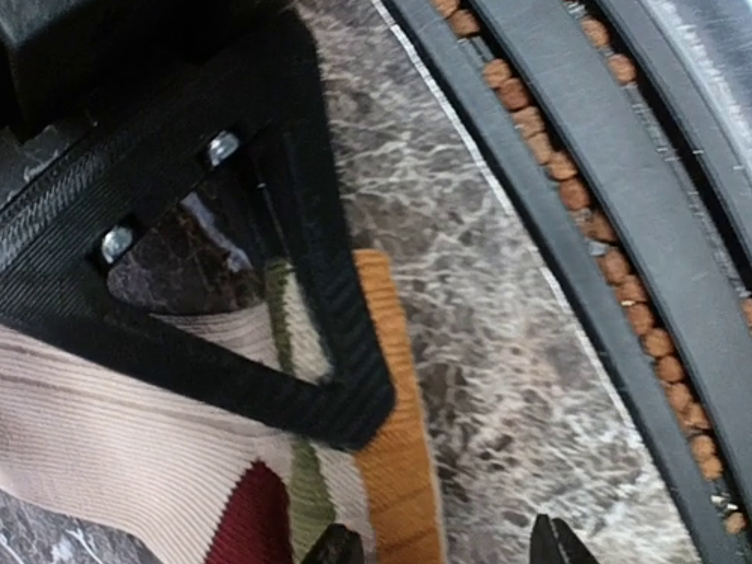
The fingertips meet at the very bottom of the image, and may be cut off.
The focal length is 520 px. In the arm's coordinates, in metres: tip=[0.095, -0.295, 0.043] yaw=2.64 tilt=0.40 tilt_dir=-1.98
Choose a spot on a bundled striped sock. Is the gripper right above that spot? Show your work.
Bundled striped sock: pixel (229, 498)
Where the gripper would land: (451, 478)
Error right in the image ≈ -0.056 m
Error up in the image ≈ -0.003 m
Image right, in the arm's axes = (cos(yaw), sin(yaw)) = (cos(2.64), sin(2.64)) = (-0.877, 0.481)
Image up, in the arm's axes = (-sin(yaw), cos(yaw)) = (-0.481, -0.877)
Move = error right * image right + error up * image up = -0.056 * (-0.877, 0.481) + (-0.003) * (-0.481, -0.877) = (0.051, -0.024) m
Target = tip + move = (0.095, -0.295) + (0.051, -0.024) = (0.146, -0.319) m
Length of the move = sqrt(0.051^2 + (-0.024)^2) = 0.056 m
Lined up (within 0.02 m)? 0.056 >= 0.02, so no
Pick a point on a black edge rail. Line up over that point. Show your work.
Black edge rail: pixel (730, 561)
Where the gripper would land: (451, 478)
Error right in the image ≈ 0.085 m
Error up in the image ≈ -0.036 m
Image right, in the arm's axes = (cos(yaw), sin(yaw)) = (cos(2.64), sin(2.64)) = (-0.877, 0.481)
Image up, in the arm's axes = (-sin(yaw), cos(yaw)) = (-0.481, -0.877)
Move = error right * image right + error up * image up = 0.085 * (-0.877, 0.481) + (-0.036) * (-0.481, -0.877) = (-0.057, 0.072) m
Target = tip + move = (0.095, -0.295) + (-0.057, 0.072) = (0.038, -0.223) m
Length of the move = sqrt((-0.057)^2 + 0.072^2) = 0.092 m
Already lined up (within 0.02 m)? 0.092 >= 0.02, so no
